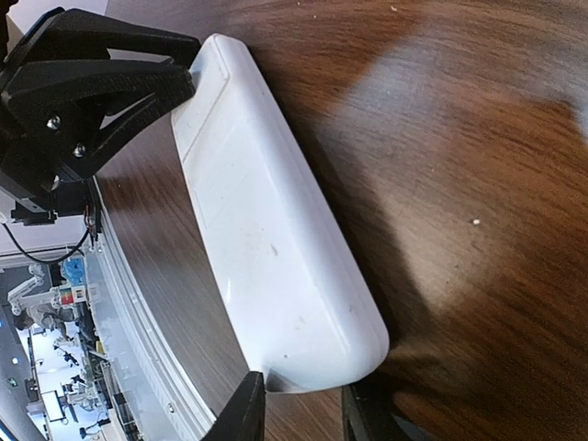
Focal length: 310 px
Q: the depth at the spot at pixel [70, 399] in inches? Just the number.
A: 84.7
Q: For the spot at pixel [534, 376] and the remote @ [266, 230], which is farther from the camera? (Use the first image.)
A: remote @ [266, 230]
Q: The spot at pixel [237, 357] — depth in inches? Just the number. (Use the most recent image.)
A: 5.8
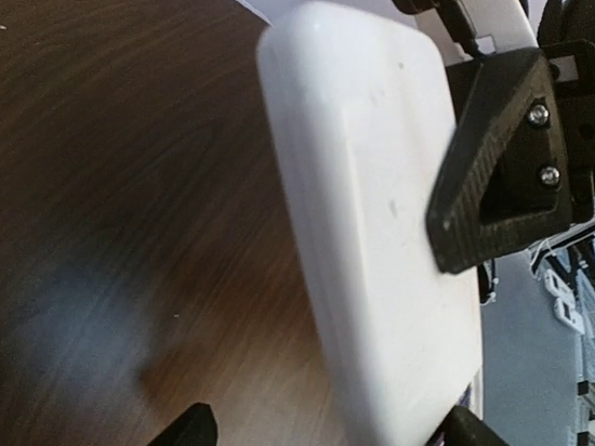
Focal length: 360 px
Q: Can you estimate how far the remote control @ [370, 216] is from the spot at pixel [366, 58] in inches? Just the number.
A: 1.1
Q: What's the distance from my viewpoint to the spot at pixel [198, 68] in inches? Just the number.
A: 15.1
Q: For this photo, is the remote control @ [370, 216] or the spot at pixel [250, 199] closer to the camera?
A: remote control @ [370, 216]
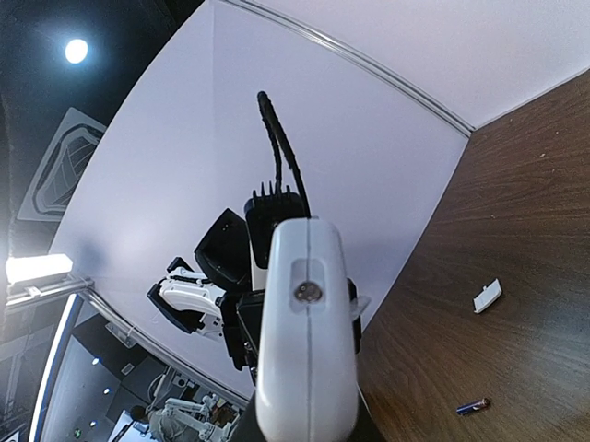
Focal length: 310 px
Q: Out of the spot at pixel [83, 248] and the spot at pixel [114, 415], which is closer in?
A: spot at pixel [83, 248]
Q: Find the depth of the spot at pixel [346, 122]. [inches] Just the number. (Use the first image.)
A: 3.4
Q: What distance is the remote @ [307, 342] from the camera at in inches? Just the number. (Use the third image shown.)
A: 2.0
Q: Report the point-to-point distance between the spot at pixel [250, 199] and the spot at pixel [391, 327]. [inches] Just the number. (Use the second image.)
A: 11.1
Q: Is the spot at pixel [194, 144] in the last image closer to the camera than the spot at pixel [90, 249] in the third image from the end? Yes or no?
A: no
